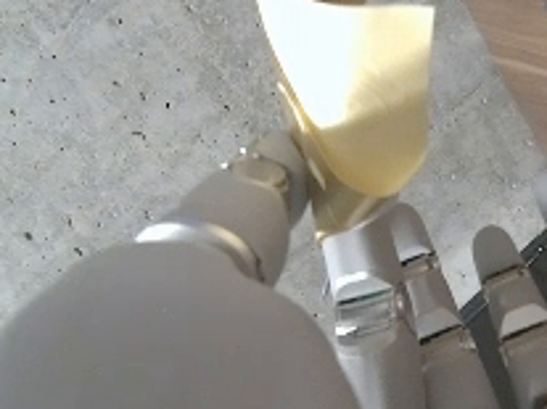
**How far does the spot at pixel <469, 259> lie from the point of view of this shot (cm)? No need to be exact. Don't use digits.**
eighty-four centimetres

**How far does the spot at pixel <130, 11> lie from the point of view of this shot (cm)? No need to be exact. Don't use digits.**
seventy-four centimetres

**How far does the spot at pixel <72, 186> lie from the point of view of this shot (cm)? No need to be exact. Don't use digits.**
seventy-nine centimetres

